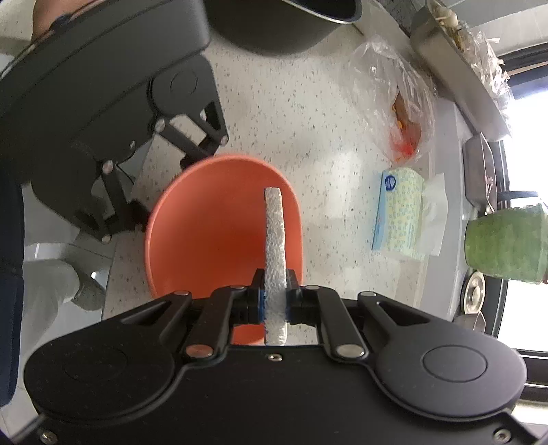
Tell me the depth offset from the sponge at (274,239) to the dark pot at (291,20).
That's about 77mm.
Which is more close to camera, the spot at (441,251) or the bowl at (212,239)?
Pretty sure it's the bowl at (212,239).
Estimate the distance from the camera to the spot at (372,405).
The depth is 38mm.
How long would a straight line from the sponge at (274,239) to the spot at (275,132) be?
~200mm
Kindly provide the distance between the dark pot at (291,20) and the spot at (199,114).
The distance is about 167mm.
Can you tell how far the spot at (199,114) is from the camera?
About 151mm from the camera.
